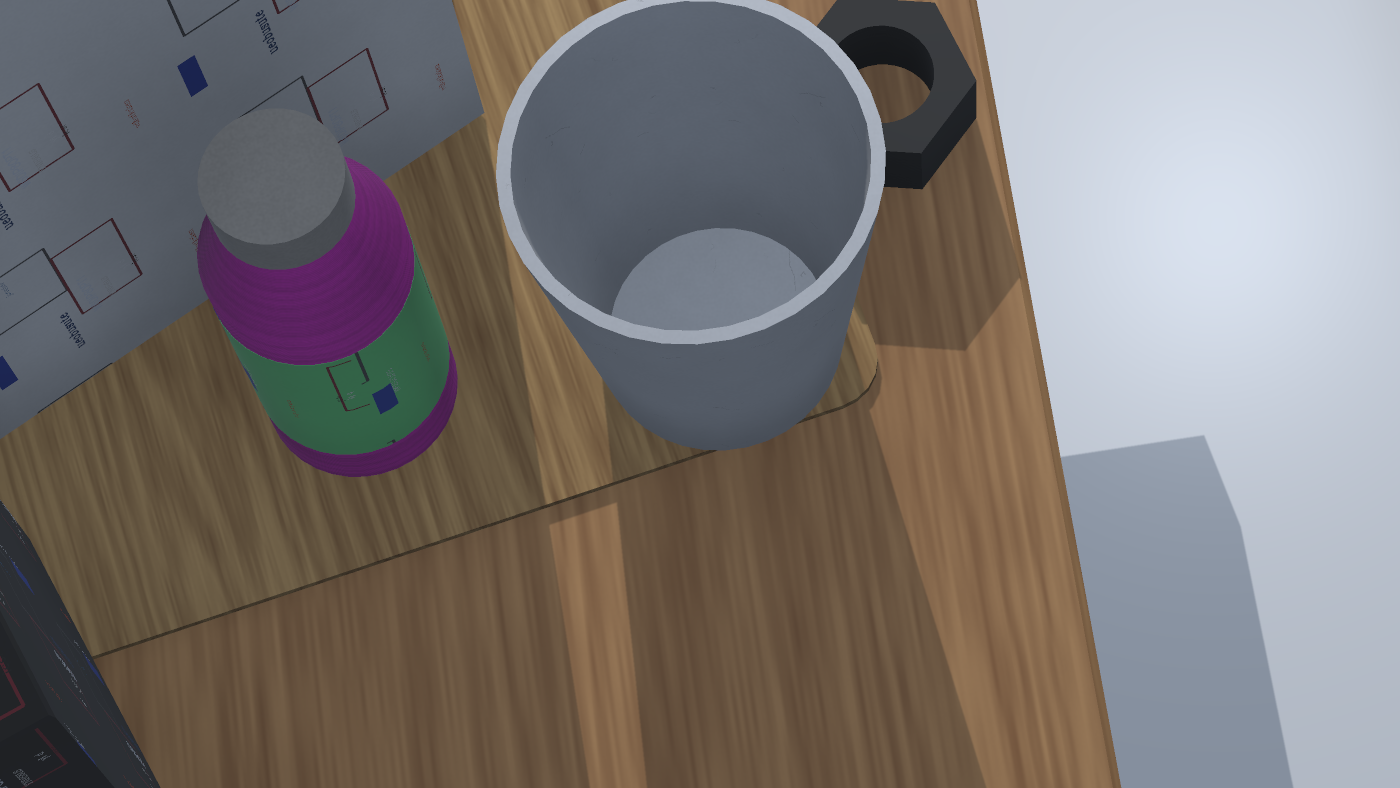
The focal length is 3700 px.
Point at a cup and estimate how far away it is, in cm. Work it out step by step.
Position in the image: (697, 208)
Edge pixels: (497, 164), (865, 259)
Apparent size = √((865 − 497)² + (259 − 164)²) = 380 px
Physical size ≈ 7.9 cm
Depth = focal length × physical size ÷ apparent size = 3700 × 7.9 ÷ 380 = 76.9 cm
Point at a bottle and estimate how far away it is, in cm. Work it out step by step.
Position in the image: (322, 295)
Edge pixels: (228, 335), (414, 246)
Apparent size = √((414 − 228)² + (335 − 246)²) = 206 px
Physical size ≈ 4.3 cm
Depth = focal length × physical size ÷ apparent size = 3700 × 4.3 ÷ 206 = 77.2 cm
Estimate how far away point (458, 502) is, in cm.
84.1
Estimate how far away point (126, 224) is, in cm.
81.0
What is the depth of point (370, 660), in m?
0.831
